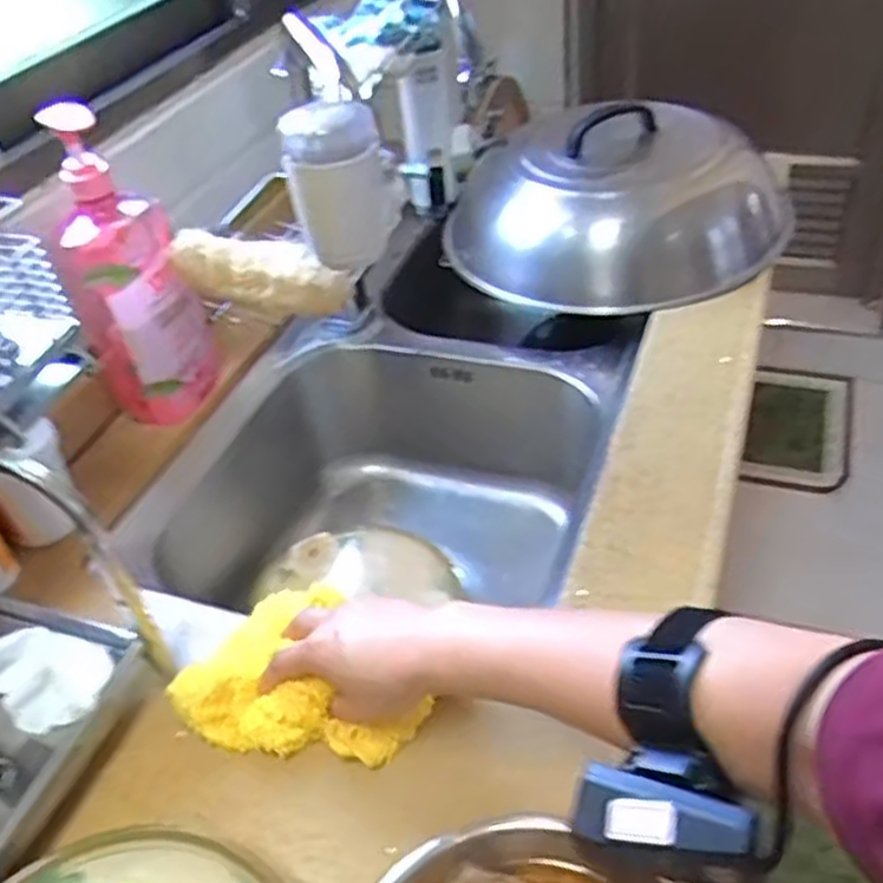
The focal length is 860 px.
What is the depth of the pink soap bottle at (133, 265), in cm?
71.0
